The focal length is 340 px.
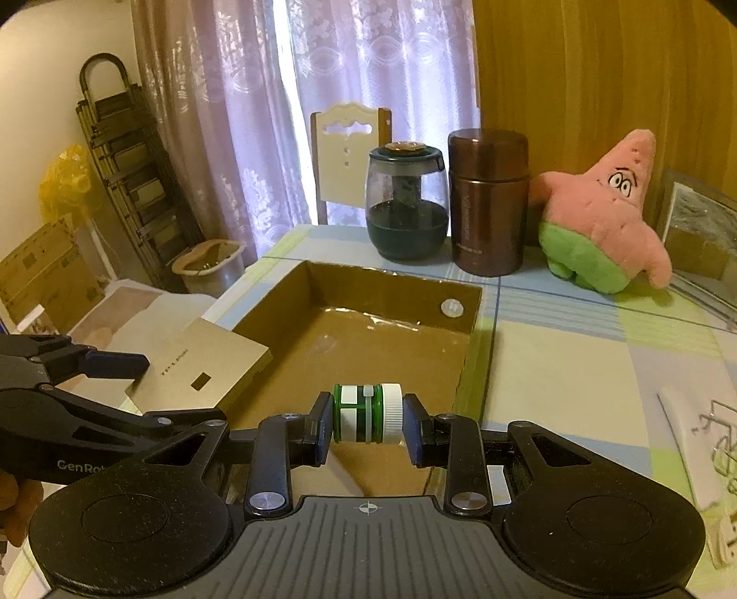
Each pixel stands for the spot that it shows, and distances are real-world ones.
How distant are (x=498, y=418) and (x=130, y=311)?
121.0 cm

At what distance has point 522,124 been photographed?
402mm

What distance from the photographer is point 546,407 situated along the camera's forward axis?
28.5 cm

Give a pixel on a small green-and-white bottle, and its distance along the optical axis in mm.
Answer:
[366,414], 131 mm

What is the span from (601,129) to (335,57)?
1185 mm

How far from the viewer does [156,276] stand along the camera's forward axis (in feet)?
5.696

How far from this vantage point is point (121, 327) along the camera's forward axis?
3.073 ft

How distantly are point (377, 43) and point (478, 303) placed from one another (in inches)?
48.76

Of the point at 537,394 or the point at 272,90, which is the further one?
the point at 272,90

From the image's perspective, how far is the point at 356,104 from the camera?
101.0 centimetres

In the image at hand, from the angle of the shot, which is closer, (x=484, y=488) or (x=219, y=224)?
(x=484, y=488)

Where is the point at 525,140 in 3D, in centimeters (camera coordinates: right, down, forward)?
(19.9, -22.4, 36.0)

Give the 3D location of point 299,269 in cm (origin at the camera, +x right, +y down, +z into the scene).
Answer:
(-8.0, -5.8, 39.8)

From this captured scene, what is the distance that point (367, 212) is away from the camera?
0.505m

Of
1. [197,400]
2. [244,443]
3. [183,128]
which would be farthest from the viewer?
[183,128]

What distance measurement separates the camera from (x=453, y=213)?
45.8cm

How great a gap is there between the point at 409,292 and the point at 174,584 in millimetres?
359

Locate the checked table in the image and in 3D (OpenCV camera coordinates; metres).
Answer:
(553,364), at (0.196, 0.048, 0.323)

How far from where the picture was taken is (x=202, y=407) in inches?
7.04
